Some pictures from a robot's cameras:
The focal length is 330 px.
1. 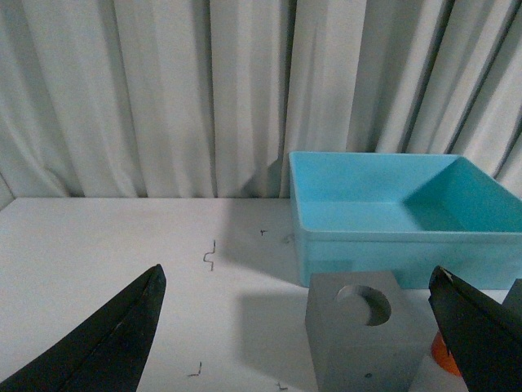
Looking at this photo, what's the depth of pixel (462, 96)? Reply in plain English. I'd say 519 millimeters.
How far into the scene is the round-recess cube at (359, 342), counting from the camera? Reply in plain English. Depth: 262 millimeters.
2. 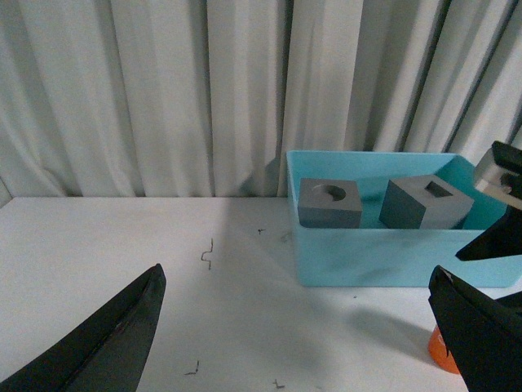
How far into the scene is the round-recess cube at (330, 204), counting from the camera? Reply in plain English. Roughly 447 millimeters.
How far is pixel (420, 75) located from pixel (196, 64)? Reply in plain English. I'd say 354 millimeters.
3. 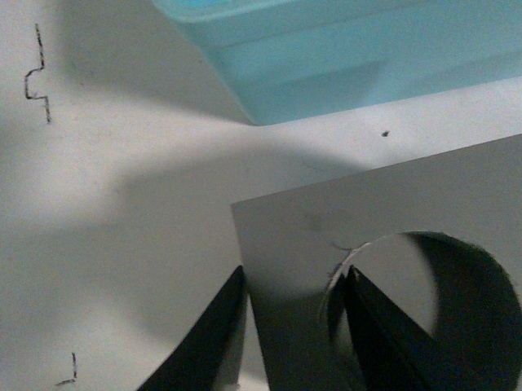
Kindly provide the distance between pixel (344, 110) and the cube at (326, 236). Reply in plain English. Roughly 136 millimeters in a straight line.
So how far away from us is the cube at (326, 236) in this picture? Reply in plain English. I'd say 95 millimeters.
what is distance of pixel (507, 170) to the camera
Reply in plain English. Approximately 96 millimeters.
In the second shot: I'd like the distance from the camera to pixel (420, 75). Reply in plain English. I'd say 519 millimeters.
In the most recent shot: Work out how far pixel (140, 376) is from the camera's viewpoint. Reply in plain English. Pixel (140, 376) sits about 185 millimeters away.
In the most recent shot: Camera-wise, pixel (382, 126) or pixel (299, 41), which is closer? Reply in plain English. Pixel (299, 41) is nearer the lens.
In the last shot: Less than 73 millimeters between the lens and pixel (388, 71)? Nope
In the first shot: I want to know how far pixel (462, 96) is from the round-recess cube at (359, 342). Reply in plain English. Around 453 millimeters.
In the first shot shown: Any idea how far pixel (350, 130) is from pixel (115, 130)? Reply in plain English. It comes to 398 millimeters.
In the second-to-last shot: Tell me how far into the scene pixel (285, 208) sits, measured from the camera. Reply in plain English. Roughly 606 millimeters.
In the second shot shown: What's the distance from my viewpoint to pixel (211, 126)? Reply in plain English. Pixel (211, 126) sits about 547 millimeters away.
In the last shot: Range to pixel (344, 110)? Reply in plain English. Somewhere near 208 millimeters.
